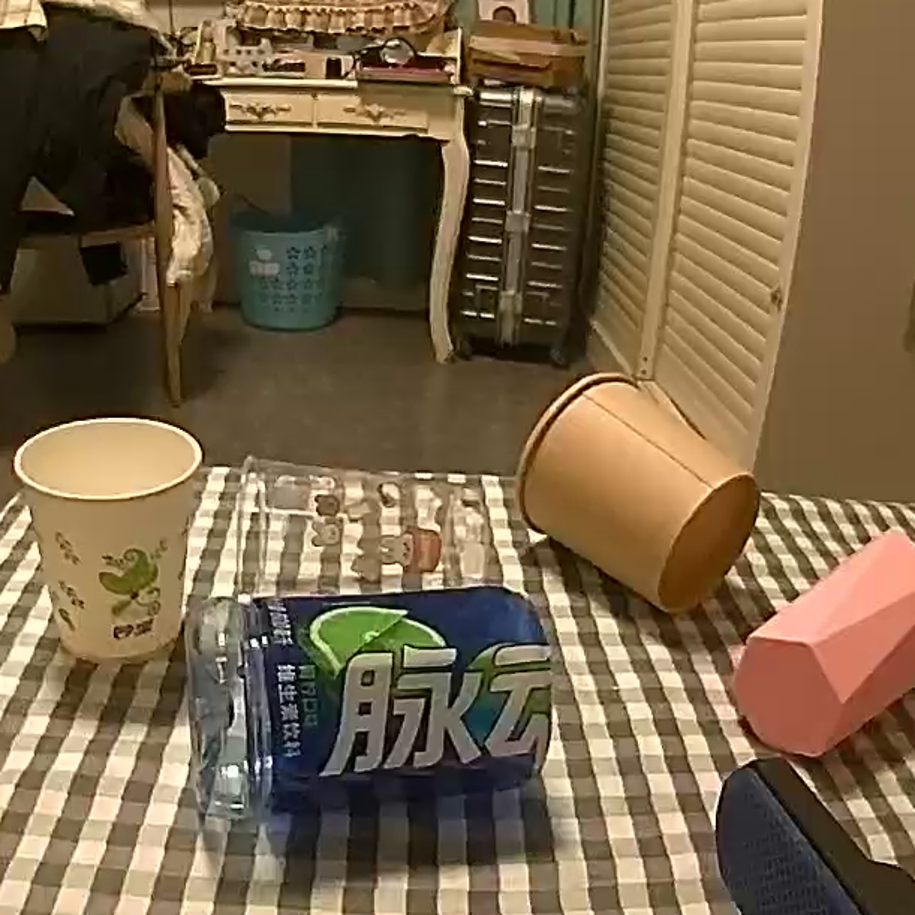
> Facing the same way as the lens, would the brown paper cup seen at <625, 485> be off to your right or left?
right
> Two claims: the white paper cup seen at <110, 581> is to the left of the brown paper cup seen at <625, 485>, or the white paper cup seen at <110, 581> is to the right of the brown paper cup seen at <625, 485>, from the camera's view. Which direction appears in the true claim: left or right?
left
